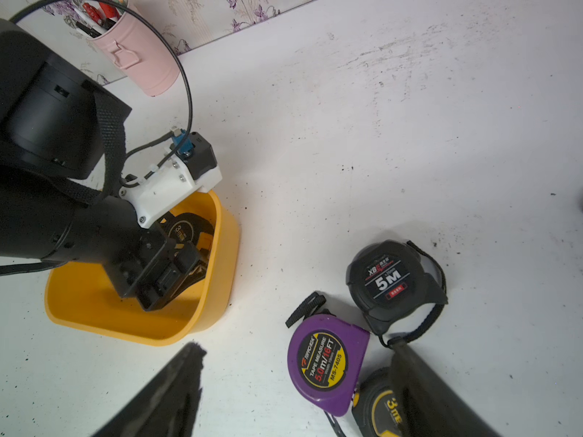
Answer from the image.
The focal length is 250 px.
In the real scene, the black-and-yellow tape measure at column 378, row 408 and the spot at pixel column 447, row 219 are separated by one hundred seventy-eight millimetres, point to point.
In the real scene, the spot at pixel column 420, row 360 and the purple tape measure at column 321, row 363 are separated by one hundred fifty-four millimetres, point to point.
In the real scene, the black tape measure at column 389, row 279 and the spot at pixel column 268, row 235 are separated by one hundred fifty-one millimetres, point to point.
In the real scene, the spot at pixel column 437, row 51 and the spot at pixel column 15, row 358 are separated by seven hundred thirty-five millimetres, point to point.
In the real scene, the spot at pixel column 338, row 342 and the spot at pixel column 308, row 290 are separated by sixty-four millimetres, point to point.
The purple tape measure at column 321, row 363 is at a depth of two hundred seventeen millimetres.
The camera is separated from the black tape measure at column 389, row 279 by two hundred sixteen millimetres.
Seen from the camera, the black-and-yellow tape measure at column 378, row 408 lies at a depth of one hundred ninety-five millimetres.
